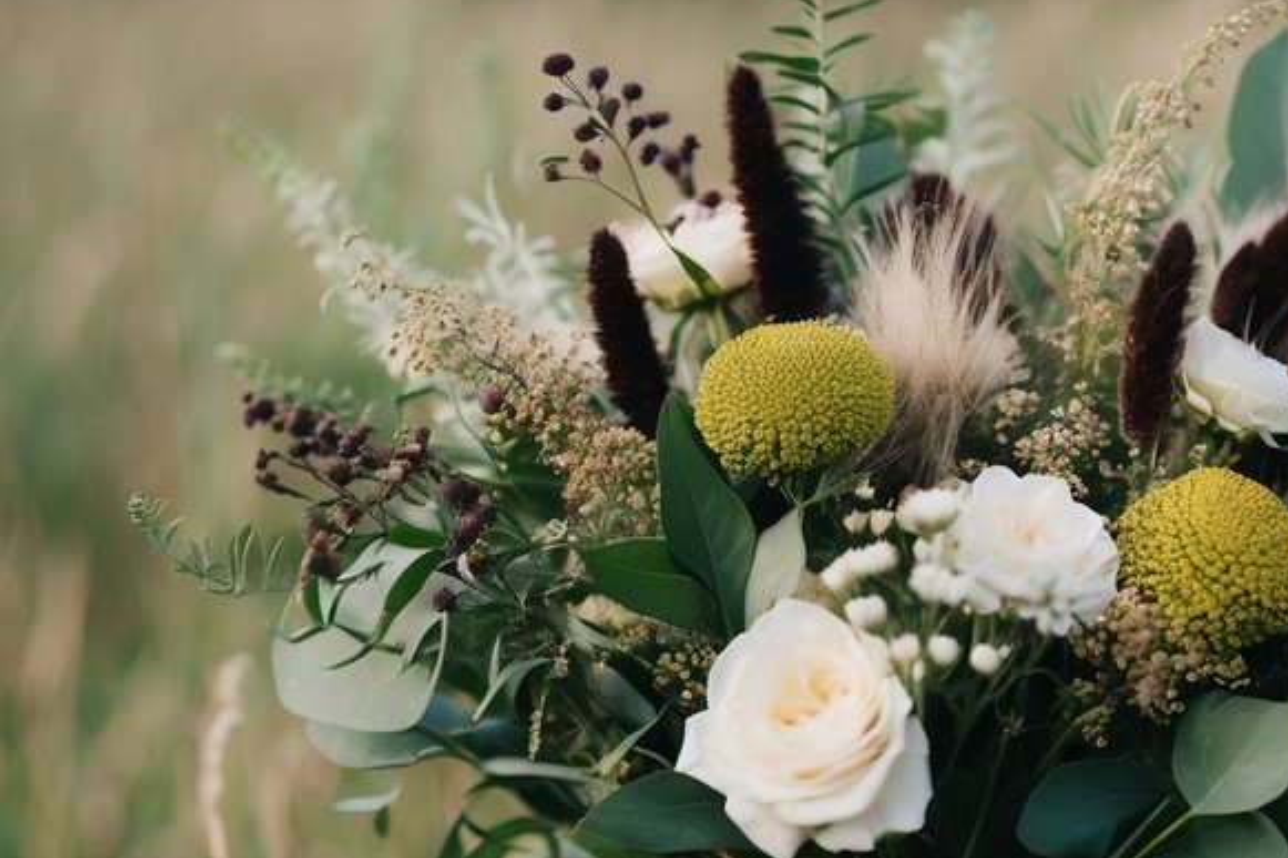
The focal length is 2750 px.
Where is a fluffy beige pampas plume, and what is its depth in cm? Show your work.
Pixel: (934, 322)
Opposite edges: (934, 178), (934, 484)
Apparent size = 484 - 178 = 306 px
Actual size ≈ 7.7 cm
Depth = focal length · actual size / apparent size = 2750 · 7.7 / 306 = 69.2 cm
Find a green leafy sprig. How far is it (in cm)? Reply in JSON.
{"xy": [812, 38], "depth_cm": 67.6}
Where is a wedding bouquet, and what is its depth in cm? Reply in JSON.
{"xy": [965, 743], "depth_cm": 72.3}
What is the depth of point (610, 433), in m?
0.676
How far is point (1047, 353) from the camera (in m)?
0.721
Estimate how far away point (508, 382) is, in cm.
68.1
